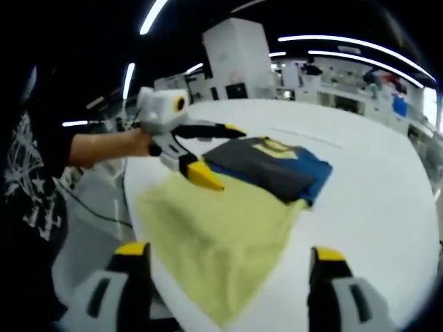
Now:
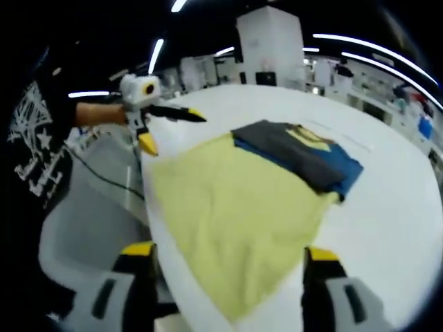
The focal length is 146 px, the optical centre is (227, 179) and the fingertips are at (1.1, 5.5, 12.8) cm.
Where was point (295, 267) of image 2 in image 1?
[271, 274]
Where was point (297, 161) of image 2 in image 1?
[265, 175]
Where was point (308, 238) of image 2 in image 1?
[279, 247]
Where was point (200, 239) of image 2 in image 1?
[184, 260]
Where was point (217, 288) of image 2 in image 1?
[203, 300]
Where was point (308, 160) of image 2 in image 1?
[275, 171]
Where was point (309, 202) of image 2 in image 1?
[277, 213]
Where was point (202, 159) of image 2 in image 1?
[178, 185]
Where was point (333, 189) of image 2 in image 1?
[301, 197]
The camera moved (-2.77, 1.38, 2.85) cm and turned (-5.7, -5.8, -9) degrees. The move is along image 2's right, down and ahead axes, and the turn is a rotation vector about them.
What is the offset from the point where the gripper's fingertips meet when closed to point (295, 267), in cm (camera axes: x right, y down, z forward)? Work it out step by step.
Same point in image 1: (271, 274)
Lens distortion: too large to triangulate
Depth by eye ≈ 13.9 cm
Right of the camera ≈ 8.3 cm
Down from the camera ≈ 10.7 cm
Offset = (right, down, depth) − fingertips = (8.3, 10.7, 13.9) − (1.1, 5.5, 12.8) = (7.2, 5.2, 1.1) cm
If I closed now, would that point be between the fingertips? no
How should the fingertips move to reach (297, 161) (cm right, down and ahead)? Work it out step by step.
Same point in image 1: (265, 175)
Lens distortion: too large to triangulate
Depth by eye ≈ 26.5 cm
Right of the camera ≈ 14.0 cm
Down from the camera ≈ -3.5 cm
Offset = (right, down, depth) − fingertips = (14.0, -3.5, 26.5) − (1.1, 5.5, 12.8) = (12.9, -9.0, 13.7) cm
If I closed now, would that point be between the fingertips? no
